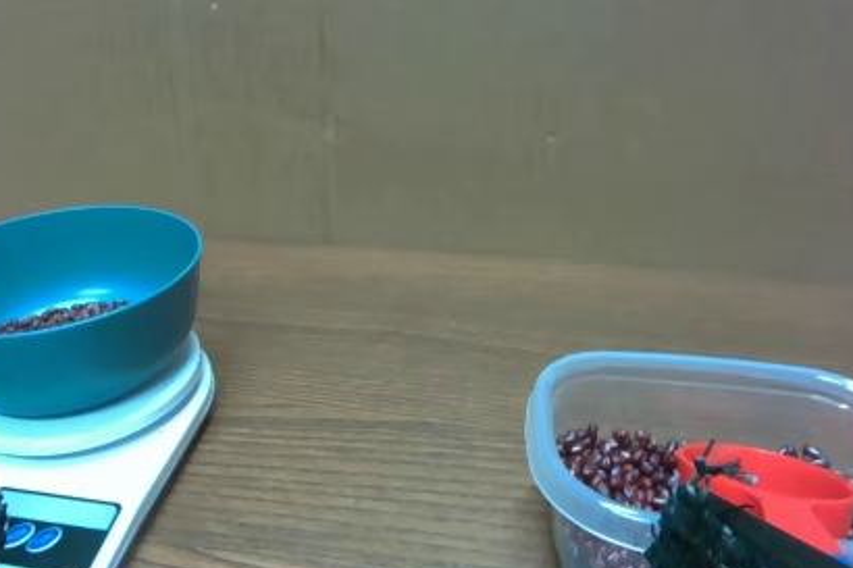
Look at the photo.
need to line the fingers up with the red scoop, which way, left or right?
Right

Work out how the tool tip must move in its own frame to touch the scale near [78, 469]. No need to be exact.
Left: 131mm; down: 163mm; forward: 197mm

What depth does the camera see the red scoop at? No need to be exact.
Approximately 240mm

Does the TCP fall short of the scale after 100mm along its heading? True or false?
True

